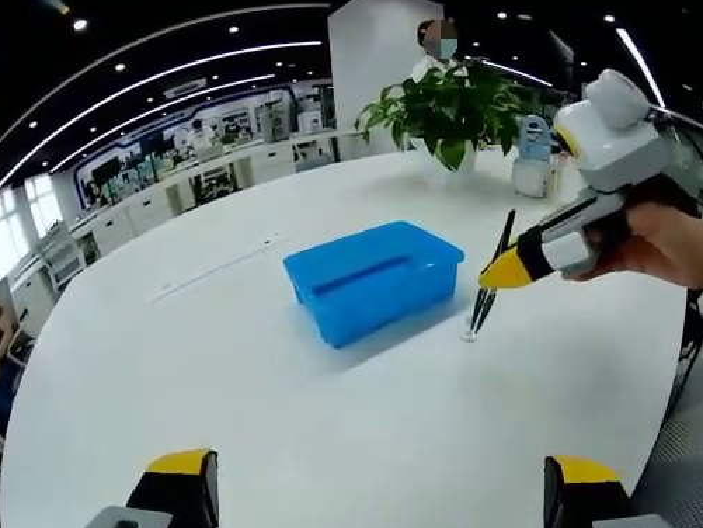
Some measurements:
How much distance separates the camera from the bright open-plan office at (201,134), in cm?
434.7 cm
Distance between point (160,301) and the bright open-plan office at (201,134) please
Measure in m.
5.151 m
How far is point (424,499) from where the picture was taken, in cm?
14.2 cm
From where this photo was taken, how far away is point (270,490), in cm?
15.9 cm
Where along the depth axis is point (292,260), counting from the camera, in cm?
33.6 cm
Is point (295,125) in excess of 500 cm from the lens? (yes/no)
no
